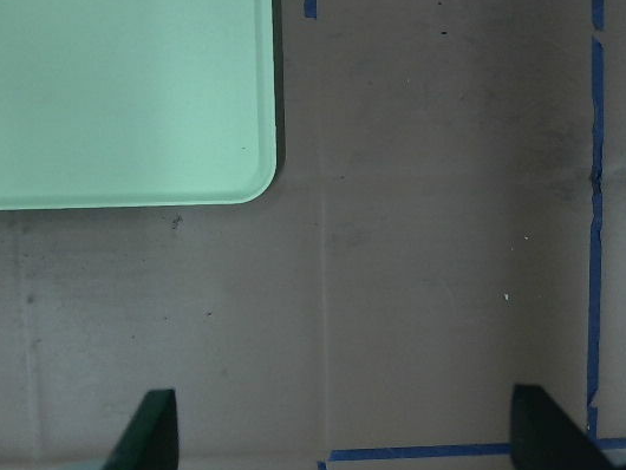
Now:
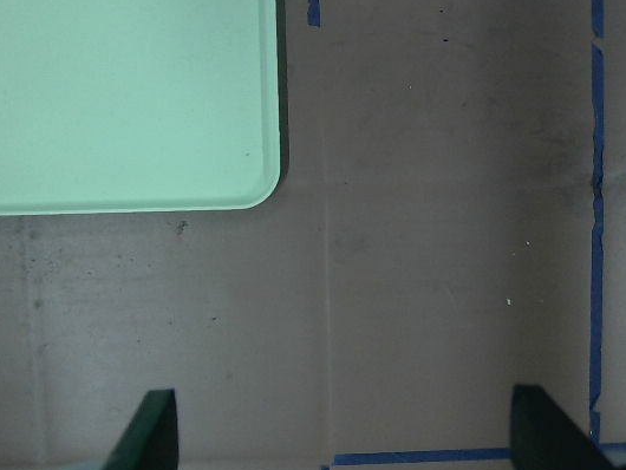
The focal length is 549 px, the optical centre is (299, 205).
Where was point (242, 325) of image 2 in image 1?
[238, 320]
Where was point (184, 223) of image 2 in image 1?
[179, 218]
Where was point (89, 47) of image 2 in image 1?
[82, 39]
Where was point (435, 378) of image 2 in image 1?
[432, 374]
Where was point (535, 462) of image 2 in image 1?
on the gripper
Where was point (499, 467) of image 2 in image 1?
[497, 462]
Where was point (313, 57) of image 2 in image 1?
[310, 49]
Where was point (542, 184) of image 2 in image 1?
[541, 179]
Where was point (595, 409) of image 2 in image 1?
[592, 404]
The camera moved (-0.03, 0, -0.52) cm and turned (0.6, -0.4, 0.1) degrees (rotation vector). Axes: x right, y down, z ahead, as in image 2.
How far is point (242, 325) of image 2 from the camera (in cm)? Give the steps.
In image 1: (238, 320)
Lens distortion: small
Corrected for the turn = (238, 320) rotated by (-0.6, 0.4, -0.1) degrees = (242, 326)
Shift in y = 326 - 325 = 1 px, too small to triangulate
Depth by eye ≈ 46.5 cm
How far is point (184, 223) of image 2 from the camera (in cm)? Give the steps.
In image 1: (179, 218)
Lens distortion: small
Corrected for the turn = (179, 218) rotated by (-0.6, 0.4, -0.1) degrees = (183, 224)
Shift in x = 183 - 184 = -1 px, too small to triangulate
Depth by eye ≈ 45.9 cm
